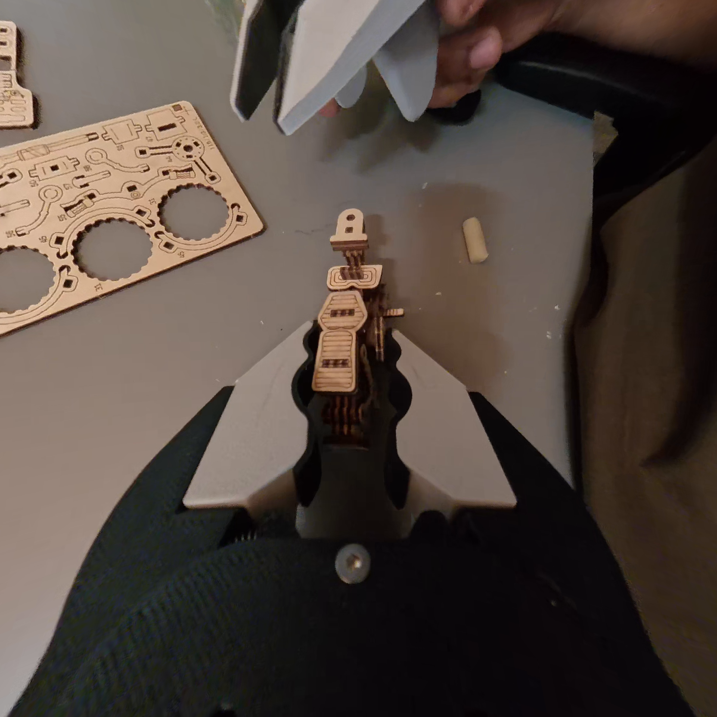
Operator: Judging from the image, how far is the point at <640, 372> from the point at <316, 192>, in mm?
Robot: ~191 millimetres
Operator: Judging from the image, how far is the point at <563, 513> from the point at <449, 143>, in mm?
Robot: ~220 millimetres
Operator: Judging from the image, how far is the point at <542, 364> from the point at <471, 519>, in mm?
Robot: ~139 millimetres
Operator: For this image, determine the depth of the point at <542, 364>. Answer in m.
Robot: ~0.170 metres
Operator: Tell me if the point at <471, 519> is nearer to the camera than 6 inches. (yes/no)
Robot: yes
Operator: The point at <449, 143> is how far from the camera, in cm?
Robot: ~19.7 centimetres
